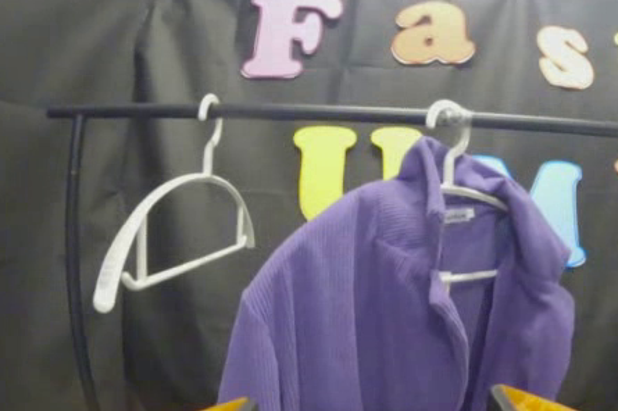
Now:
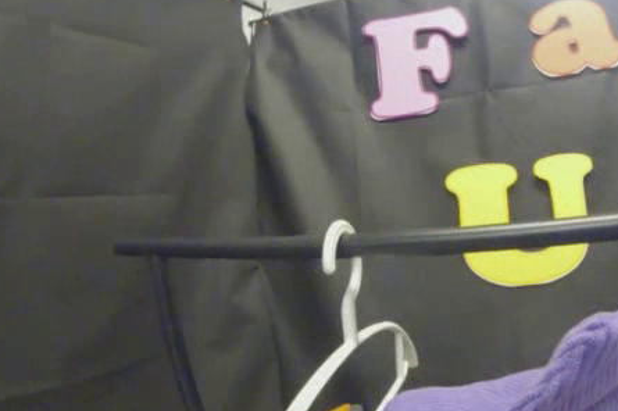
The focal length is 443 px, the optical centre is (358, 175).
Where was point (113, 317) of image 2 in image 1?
out of view
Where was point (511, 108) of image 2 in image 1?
[363, 84]
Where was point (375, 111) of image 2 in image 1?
[245, 69]
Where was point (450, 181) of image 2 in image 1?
[298, 136]
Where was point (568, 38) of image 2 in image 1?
[427, 33]
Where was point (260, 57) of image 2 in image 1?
[158, 9]
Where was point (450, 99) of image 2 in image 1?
[312, 68]
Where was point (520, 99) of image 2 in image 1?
[372, 77]
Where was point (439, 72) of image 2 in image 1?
[308, 45]
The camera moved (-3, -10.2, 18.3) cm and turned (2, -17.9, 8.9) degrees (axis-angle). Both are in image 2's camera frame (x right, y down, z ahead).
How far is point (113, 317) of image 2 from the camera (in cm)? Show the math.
Same point in image 1: out of view, so can't triangulate
Depth ~ 78.0 cm
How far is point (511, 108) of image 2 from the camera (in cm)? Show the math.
Same point in image 1: (363, 84)
Lens distortion: too large to triangulate
Depth ~ 106.8 cm
